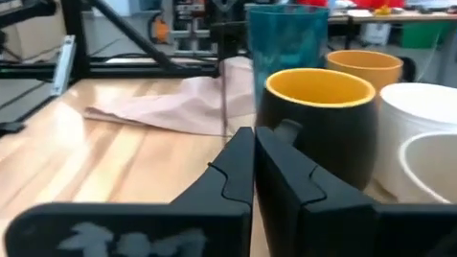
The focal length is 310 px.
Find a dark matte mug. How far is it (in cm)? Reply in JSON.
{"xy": [333, 90], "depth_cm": 28.2}
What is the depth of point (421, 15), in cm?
220.5
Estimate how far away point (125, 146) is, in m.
0.457
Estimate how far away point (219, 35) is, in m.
0.692
